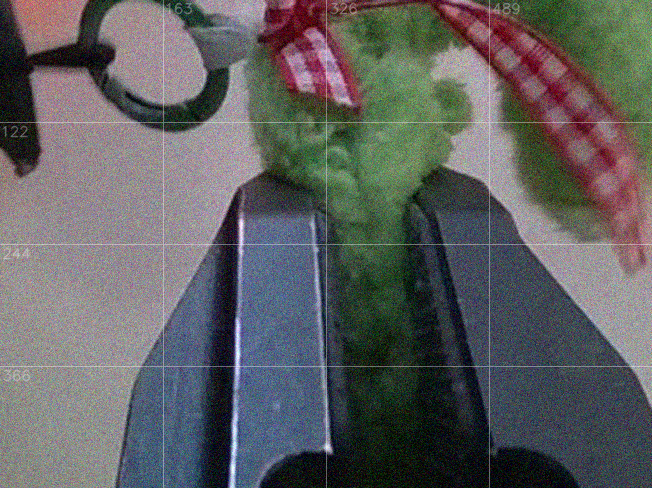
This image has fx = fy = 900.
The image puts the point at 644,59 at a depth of 0.10 m.
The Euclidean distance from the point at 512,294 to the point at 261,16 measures 0.05 m.
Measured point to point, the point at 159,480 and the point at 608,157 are 0.06 m apart.
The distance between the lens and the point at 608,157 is 0.10 m.
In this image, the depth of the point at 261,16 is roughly 0.10 m.
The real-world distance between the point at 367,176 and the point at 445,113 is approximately 0.02 m.
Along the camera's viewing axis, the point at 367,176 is 0.08 m out.
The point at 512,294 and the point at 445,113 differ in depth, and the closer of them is the point at 512,294.
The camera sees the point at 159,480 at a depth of 0.06 m.
